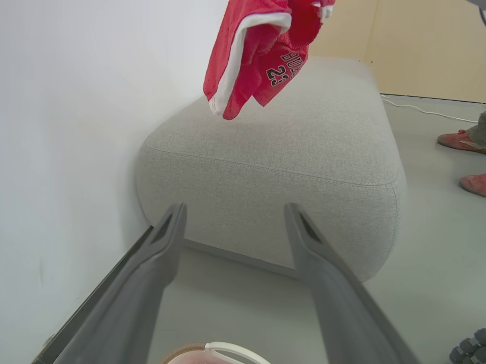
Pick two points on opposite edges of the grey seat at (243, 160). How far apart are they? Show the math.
True span: about 52.3 cm
Opposite edges: (139, 152), (404, 173)
Span in the image = sqrt((404 - 139)^2 + (173 - 152)^2) = 266 px
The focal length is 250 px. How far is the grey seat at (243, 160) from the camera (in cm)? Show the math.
Distance = focal length * true span / span in the image = 250 * 52.3 / 266 = 49.2 cm
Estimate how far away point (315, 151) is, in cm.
43.5
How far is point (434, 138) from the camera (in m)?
1.265
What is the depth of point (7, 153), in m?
0.346
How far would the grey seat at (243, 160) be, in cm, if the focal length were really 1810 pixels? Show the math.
Distance = focal length * true span / span in the image = 1810 * 52.3 / 266 = 355.9 cm
